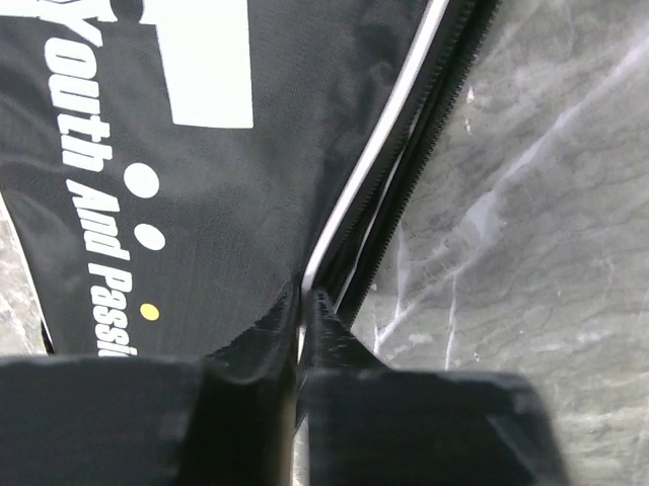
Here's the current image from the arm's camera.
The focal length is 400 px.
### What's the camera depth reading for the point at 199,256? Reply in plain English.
16.5 centimetres or so.

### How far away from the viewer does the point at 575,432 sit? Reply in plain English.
Looks like 16.3 centimetres.

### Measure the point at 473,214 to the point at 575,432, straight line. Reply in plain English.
10.8 centimetres or so.

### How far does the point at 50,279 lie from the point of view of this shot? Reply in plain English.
Approximately 18.7 centimetres.

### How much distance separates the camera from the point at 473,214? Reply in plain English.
About 13.3 centimetres from the camera.

